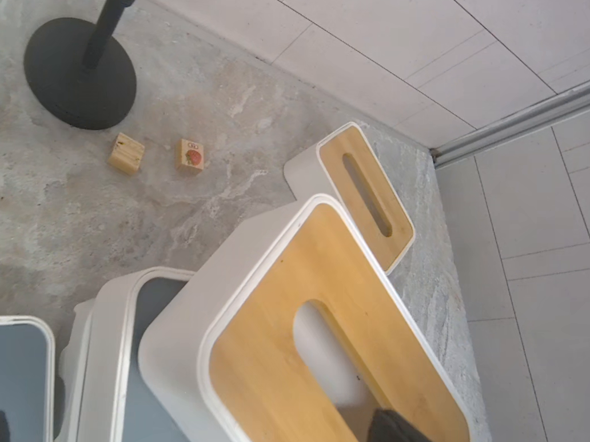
In this photo, of the spot at pixel x=168, y=25 and the spot at pixel x=34, y=226, the more distant one is the spot at pixel x=168, y=25.
The distance between the lens and the spot at pixel x=451, y=202 is thirty-five inches.
Checking the spot at pixel x=196, y=23 against the spot at pixel x=557, y=141, the farther from the camera turns out to be the spot at pixel x=557, y=141.
Checking the spot at pixel x=417, y=264 against the spot at pixel x=466, y=158, the farther from the camera turns out to be the spot at pixel x=466, y=158.
